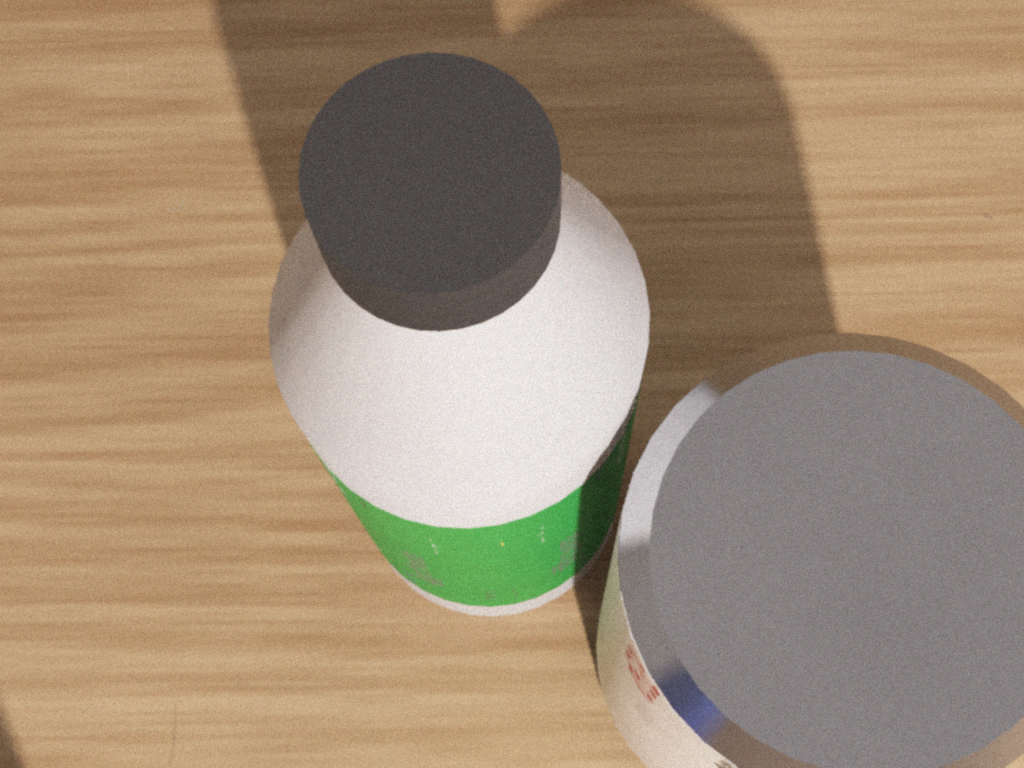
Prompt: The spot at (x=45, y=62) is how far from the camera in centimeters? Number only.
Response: 36.1

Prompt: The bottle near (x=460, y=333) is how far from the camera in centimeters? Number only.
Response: 18.0

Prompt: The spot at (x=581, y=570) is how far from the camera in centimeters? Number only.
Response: 30.9

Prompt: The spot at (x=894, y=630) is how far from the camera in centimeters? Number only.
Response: 19.5

